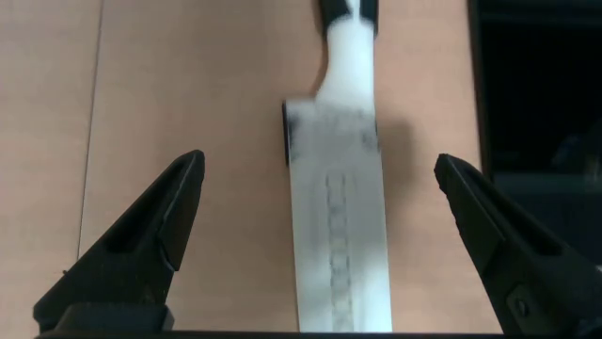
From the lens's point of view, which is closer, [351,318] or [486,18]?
[351,318]

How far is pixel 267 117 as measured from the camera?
178 millimetres

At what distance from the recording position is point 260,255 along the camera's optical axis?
0.16 metres

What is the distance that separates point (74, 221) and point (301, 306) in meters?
0.12

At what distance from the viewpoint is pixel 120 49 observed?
18.0cm

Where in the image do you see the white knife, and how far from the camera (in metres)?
(339, 217), 0.154 metres

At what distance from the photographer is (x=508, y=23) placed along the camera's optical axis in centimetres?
20.3

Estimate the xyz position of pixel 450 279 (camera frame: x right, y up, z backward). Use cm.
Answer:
(8.3, -6.1, -16.6)

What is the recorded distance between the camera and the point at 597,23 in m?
0.21

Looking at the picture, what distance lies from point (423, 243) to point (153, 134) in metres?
0.16

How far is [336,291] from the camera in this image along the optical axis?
0.15 m

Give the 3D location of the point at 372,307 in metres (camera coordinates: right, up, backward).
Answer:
(0.036, -0.069, -0.149)

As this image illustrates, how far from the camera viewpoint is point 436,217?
17.2 cm

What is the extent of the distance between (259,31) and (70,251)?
161 mm

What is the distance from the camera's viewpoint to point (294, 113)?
6.62 inches

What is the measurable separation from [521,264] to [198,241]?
0.14 meters
